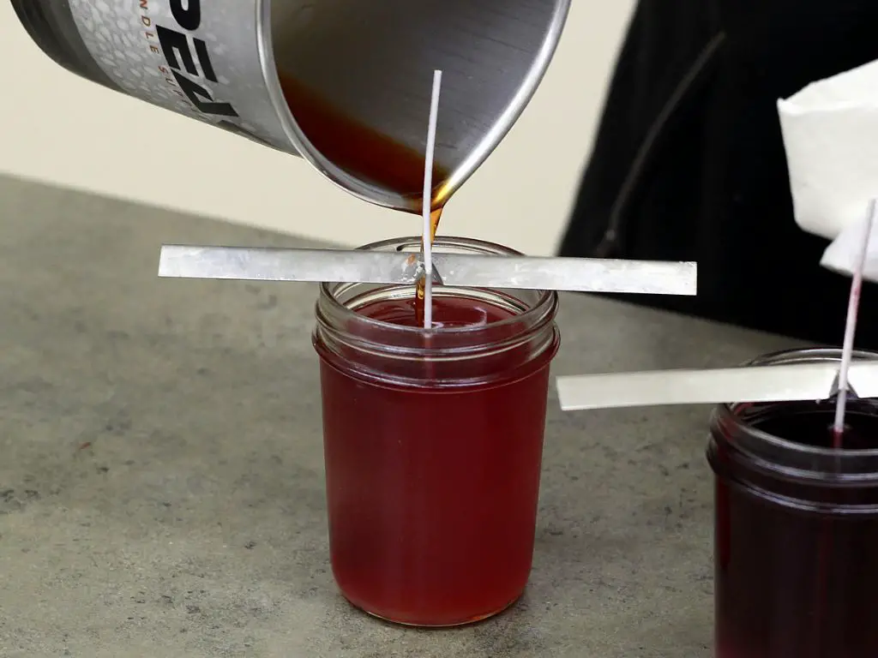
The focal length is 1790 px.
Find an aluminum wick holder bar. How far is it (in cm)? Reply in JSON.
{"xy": [413, 268], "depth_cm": 51.1}
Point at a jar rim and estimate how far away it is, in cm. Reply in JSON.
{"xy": [441, 330], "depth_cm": 49.5}
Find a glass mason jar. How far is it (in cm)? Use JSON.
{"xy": [432, 442], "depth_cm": 50.2}
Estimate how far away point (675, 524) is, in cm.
57.5
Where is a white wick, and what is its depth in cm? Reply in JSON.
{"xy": [429, 201], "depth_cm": 51.3}
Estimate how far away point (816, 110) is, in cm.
53.8
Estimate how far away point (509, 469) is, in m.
0.51
